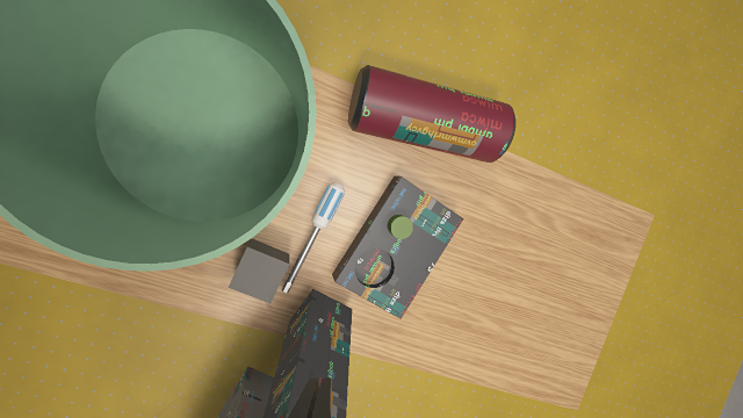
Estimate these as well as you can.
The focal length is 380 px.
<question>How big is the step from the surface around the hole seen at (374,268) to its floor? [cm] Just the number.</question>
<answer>1.0</answer>
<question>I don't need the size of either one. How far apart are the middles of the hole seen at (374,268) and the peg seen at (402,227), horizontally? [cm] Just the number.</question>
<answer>4.2</answer>
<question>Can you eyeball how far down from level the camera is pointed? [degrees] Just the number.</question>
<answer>76</answer>
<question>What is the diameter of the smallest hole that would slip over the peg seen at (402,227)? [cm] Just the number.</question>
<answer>1.9</answer>
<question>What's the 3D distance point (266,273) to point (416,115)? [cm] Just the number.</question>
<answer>17.0</answer>
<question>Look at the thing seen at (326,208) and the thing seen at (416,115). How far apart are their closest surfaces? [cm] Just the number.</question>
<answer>4.7</answer>
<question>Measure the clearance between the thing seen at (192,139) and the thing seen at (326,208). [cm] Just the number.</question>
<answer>3.1</answer>
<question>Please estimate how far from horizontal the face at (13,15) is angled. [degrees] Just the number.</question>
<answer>89</answer>
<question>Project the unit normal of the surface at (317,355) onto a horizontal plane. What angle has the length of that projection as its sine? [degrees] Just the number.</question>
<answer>69</answer>
